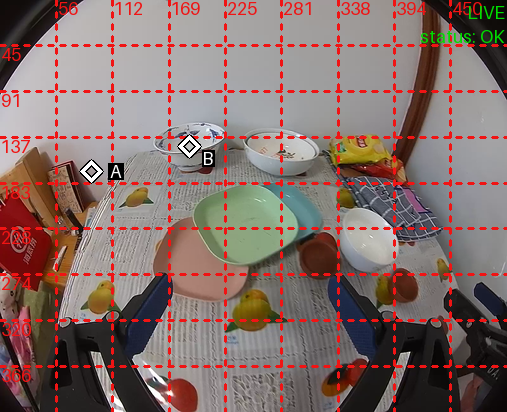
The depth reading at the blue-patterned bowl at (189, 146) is 0.505 metres.
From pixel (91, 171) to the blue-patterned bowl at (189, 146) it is 0.434 metres.
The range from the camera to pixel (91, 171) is 0.539 metres.
